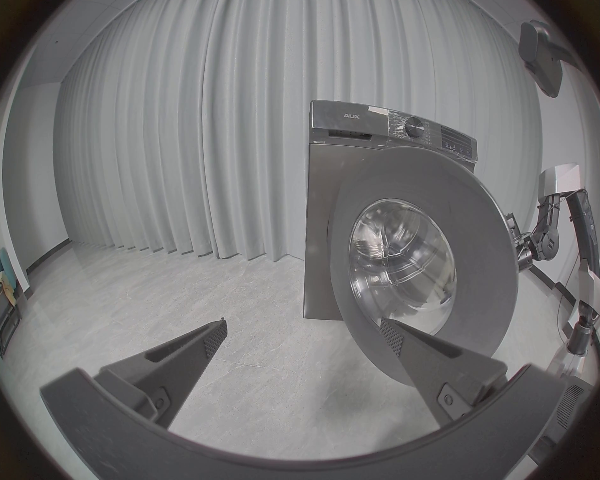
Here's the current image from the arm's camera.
From the camera, how far is the spot at (276, 235)? It's roughly 1.097m from the lens.
How much further from the lens than the spot at (355, 114) is the spot at (196, 112)? Roughly 0.374m.
What's the distance to the spot at (279, 120) from the camera position? It's about 0.820m away.
Estimate the camera's range to the spot at (317, 353). It's roughly 0.577m from the lens.
Is the camera more than 1.9m away from the spot at (273, 145)? Yes or no? No.
